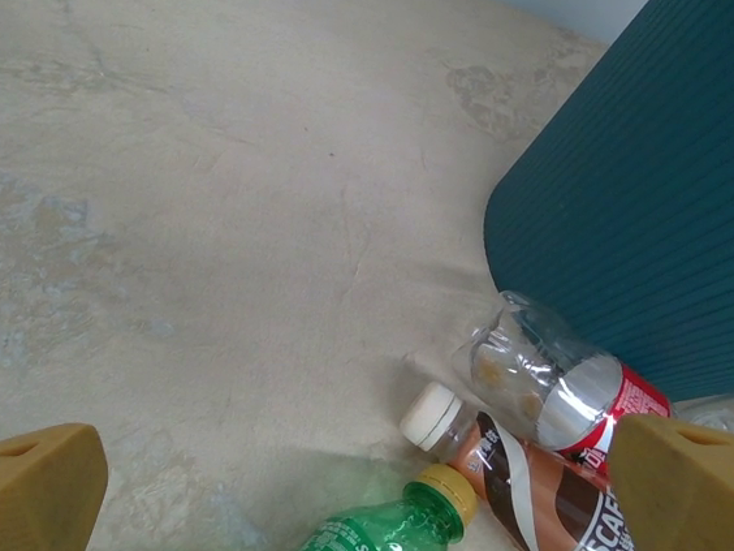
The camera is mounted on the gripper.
**Would lifting the brown Nescafe bottle seen at x=556, y=507 straight up in the picture leave it on the right side of the image?**
yes

**If the picture were reflected across its vertical centre line, is the green bottle seen at x=402, y=536 then to the right or left of the brown Nescafe bottle seen at x=556, y=507?**
right

